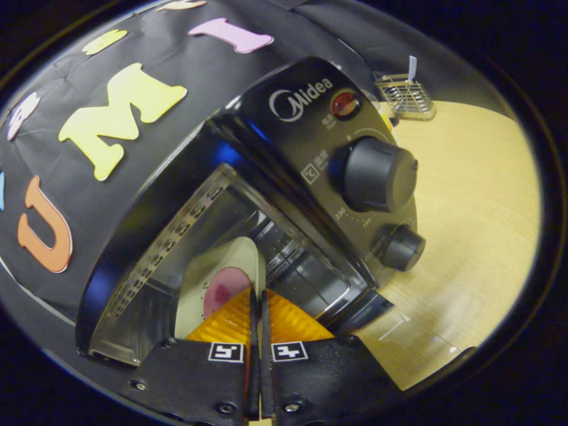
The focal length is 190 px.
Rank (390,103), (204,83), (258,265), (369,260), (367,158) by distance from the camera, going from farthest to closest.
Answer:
(204,83)
(390,103)
(258,265)
(369,260)
(367,158)

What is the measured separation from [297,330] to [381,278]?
91 mm

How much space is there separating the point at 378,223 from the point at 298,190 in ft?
0.194

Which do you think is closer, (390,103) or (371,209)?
(371,209)

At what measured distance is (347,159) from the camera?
7.1 cm

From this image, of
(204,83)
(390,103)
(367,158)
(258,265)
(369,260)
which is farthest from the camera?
(204,83)

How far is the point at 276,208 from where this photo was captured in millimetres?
79

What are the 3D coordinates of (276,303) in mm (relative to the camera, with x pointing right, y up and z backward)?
(-3, -65, -109)

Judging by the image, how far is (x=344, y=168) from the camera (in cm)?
7.2

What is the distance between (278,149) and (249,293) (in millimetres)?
110

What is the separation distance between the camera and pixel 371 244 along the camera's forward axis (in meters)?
0.102

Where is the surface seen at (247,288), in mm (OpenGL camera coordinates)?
(-28, -69, -141)

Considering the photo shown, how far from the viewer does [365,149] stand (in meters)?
0.069

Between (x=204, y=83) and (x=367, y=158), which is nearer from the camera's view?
(x=367, y=158)

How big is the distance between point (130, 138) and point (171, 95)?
0.542 ft

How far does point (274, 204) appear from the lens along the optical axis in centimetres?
7.8

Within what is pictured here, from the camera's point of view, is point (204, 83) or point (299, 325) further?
point (204, 83)

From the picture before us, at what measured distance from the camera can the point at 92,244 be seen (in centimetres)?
31.9

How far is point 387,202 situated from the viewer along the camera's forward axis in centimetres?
6.7

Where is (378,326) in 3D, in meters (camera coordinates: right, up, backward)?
(0.095, -0.118, -0.134)

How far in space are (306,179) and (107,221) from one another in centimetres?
53.5

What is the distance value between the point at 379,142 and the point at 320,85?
36 mm

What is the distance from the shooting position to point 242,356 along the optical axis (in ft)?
0.165
